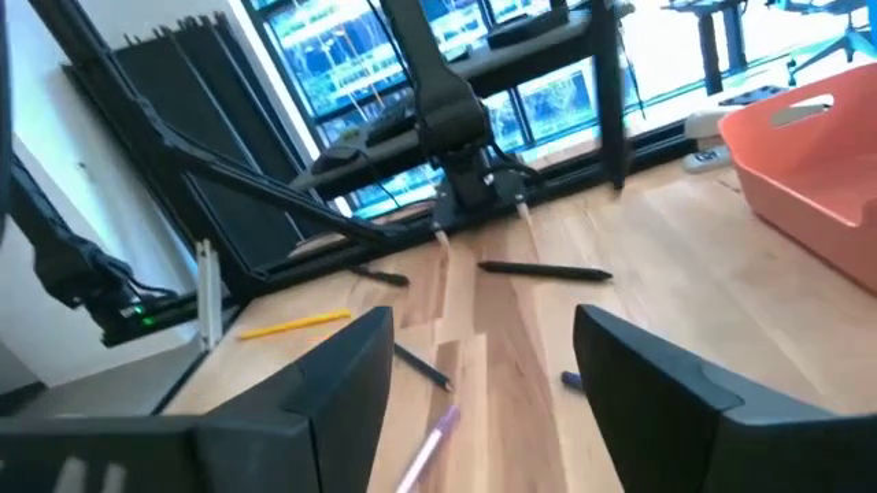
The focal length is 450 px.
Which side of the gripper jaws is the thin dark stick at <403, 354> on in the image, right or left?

left

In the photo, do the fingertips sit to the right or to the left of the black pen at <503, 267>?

left

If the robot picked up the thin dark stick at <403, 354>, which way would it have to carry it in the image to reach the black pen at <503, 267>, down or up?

up

